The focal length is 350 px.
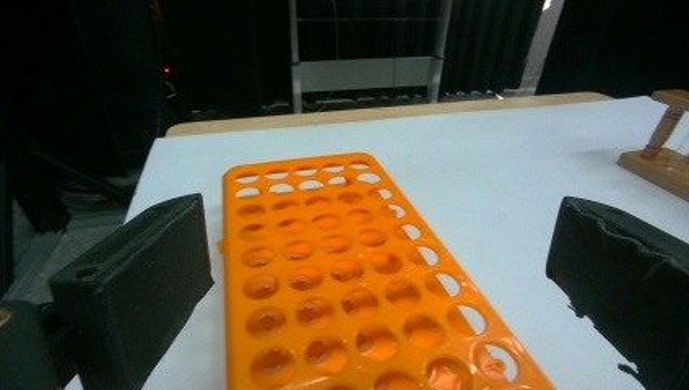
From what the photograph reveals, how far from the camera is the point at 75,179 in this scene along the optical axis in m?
1.212

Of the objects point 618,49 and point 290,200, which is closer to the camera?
point 290,200

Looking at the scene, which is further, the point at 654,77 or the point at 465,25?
the point at 465,25

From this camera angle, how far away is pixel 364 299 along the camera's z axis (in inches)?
6.92

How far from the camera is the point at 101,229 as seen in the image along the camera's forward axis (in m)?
1.232

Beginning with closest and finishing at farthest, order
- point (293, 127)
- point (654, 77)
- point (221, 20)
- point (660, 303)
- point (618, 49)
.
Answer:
point (660, 303), point (293, 127), point (654, 77), point (618, 49), point (221, 20)

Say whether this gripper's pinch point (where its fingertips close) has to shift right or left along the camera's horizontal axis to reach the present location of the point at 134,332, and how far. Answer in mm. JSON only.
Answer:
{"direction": "left", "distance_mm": 48}

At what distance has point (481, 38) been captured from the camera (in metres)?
2.304

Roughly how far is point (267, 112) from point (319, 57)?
17.86 inches

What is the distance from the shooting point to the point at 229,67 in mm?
1682

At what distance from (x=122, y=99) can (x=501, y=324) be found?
4.820ft

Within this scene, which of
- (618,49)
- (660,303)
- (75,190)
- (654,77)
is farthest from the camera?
(75,190)

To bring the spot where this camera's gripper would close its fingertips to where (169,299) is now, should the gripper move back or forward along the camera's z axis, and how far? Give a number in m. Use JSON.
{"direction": "back", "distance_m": 0.040}

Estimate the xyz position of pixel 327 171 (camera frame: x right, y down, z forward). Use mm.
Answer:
(-15, -21, 300)

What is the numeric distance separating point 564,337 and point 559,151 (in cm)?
28.7

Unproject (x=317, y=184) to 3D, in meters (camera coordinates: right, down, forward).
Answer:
(-0.021, -0.009, 0.276)

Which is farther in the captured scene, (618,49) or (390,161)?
(618,49)

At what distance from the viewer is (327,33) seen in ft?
6.413

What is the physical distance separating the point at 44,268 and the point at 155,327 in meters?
1.349

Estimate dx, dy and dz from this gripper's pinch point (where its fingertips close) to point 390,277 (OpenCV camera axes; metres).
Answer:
(0.015, 0.035, 0.073)

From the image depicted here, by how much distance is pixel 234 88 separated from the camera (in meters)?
1.738

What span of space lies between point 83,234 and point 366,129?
1.208 m

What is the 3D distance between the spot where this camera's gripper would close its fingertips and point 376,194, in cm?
14.7

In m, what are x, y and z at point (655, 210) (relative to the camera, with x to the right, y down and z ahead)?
(0.294, 0.014, 0.331)

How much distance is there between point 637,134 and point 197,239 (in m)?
0.600

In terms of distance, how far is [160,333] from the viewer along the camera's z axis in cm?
7.0

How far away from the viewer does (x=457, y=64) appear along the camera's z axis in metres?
2.370
